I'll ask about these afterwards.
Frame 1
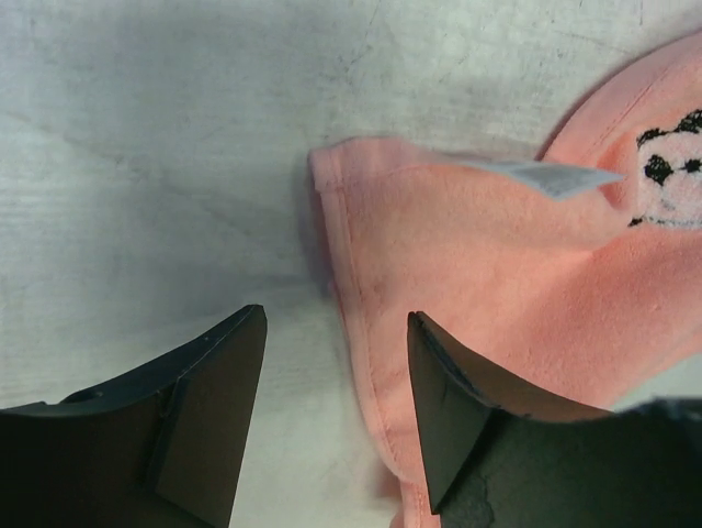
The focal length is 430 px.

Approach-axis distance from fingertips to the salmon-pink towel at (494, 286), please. 34 millimeters
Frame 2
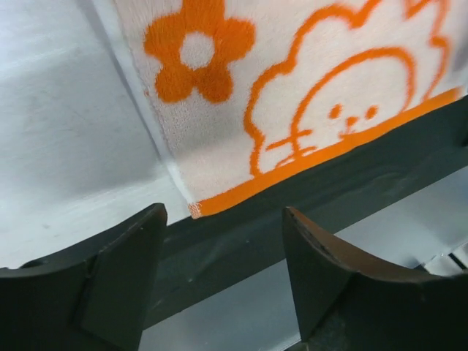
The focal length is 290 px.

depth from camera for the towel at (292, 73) 159 millimeters
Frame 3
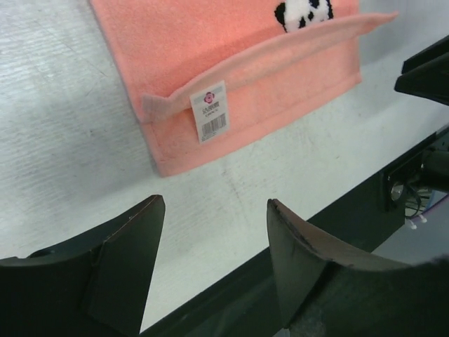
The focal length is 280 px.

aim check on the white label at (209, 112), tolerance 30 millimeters yes
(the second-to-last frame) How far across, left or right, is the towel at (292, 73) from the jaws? right by 37 millimeters
